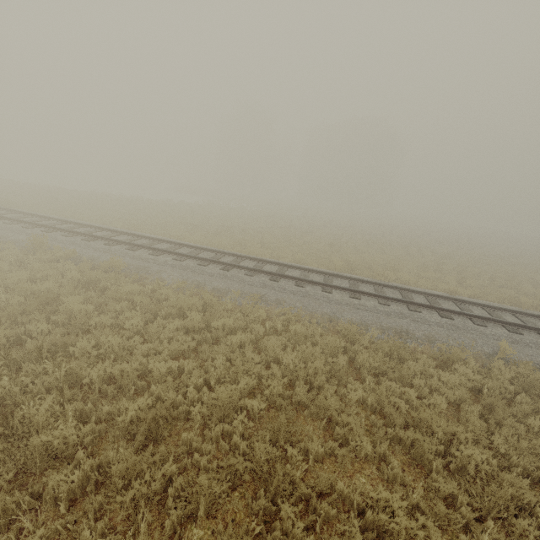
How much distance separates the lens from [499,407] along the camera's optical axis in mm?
6016

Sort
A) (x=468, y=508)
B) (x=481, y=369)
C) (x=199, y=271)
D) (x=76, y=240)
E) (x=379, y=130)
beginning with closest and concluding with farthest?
(x=468, y=508) → (x=481, y=369) → (x=199, y=271) → (x=76, y=240) → (x=379, y=130)

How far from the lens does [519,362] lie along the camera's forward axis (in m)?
8.04

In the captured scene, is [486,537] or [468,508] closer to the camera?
[486,537]

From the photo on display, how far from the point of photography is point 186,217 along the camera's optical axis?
23453 millimetres

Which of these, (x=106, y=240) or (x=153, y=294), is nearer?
(x=153, y=294)

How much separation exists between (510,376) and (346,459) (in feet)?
18.3

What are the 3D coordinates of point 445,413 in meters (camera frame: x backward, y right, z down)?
(-5.79, 3.76, 3.09)

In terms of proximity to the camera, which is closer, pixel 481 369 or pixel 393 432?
pixel 393 432

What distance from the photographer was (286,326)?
889 centimetres

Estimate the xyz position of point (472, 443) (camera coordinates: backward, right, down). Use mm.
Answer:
(-5215, 3919, 3349)

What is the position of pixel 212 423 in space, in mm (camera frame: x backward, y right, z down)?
(-5098, -1091, 2907)

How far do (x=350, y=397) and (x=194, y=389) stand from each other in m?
3.40

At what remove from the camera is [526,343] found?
28.9 feet

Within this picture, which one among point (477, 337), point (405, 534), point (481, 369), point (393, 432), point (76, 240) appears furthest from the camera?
point (76, 240)

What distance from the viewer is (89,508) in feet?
11.7

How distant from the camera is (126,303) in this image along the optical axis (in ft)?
27.6

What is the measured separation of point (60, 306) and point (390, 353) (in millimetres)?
9569
